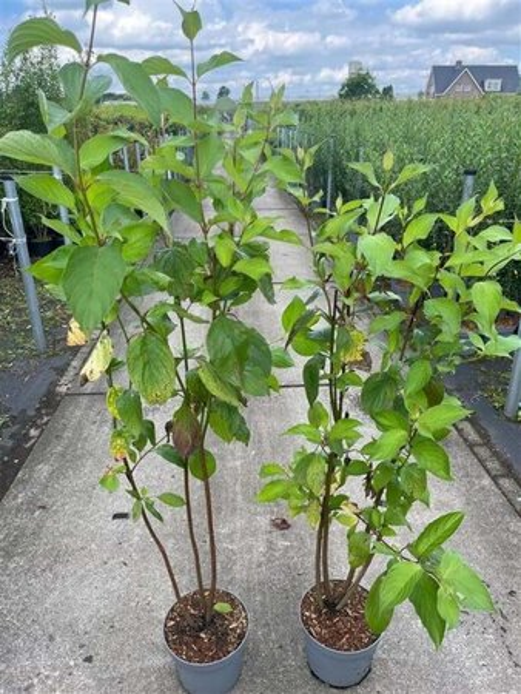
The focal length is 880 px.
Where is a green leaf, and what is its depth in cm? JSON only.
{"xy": [93, 282], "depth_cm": 130.4}
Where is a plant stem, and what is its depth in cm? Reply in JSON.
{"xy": [210, 526], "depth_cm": 194.8}
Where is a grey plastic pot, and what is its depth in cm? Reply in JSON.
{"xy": [338, 662], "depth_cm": 199.9}
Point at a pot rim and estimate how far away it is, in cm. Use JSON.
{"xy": [219, 660], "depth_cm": 196.1}
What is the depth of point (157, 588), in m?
2.341
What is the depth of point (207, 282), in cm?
159.0
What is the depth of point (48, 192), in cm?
140.8
